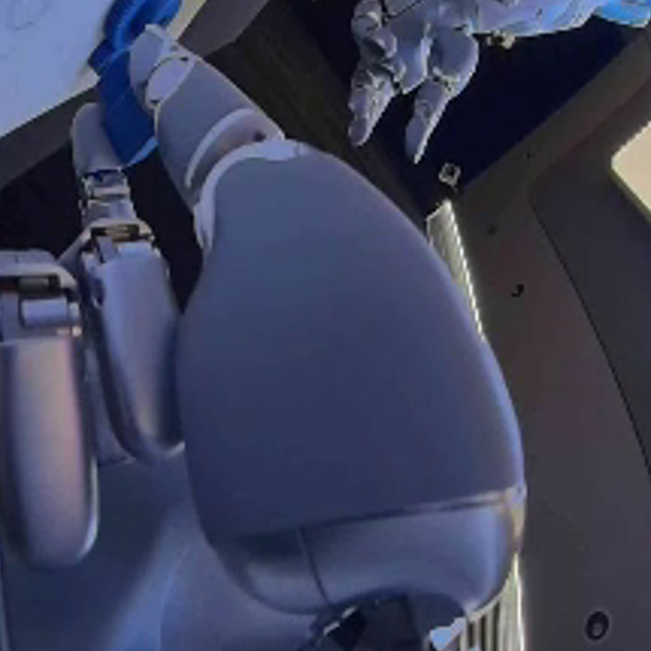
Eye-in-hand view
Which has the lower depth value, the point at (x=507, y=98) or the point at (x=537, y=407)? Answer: the point at (x=537, y=407)
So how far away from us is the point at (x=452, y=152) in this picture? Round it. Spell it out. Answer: ten feet
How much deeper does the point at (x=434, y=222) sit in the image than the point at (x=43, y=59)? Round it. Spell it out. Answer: nine feet
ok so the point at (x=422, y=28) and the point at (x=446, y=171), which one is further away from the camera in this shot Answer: the point at (x=446, y=171)
